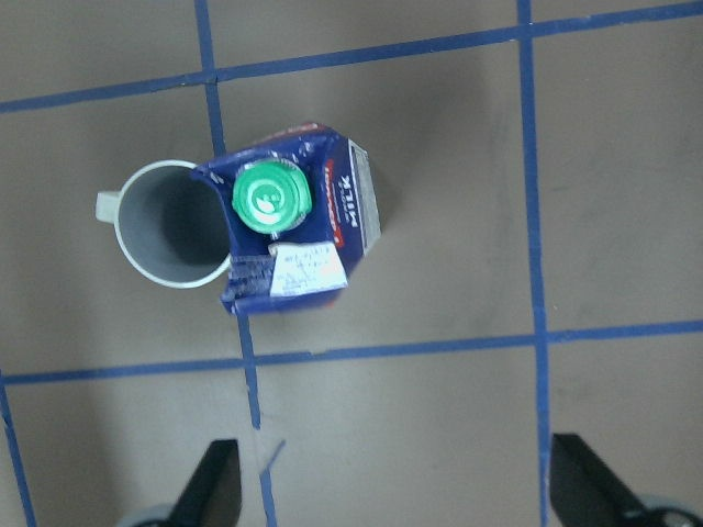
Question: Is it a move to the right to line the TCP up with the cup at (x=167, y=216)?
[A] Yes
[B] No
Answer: [B] No

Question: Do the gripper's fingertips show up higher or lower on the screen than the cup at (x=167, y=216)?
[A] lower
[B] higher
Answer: [A] lower

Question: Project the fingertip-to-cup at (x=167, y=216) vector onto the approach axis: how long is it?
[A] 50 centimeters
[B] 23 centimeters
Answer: [B] 23 centimeters

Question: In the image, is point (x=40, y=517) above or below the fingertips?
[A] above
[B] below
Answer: [B] below

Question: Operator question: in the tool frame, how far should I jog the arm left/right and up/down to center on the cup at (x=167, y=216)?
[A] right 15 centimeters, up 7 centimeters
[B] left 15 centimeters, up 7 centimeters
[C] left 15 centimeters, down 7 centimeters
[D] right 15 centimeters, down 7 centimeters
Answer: [B] left 15 centimeters, up 7 centimeters

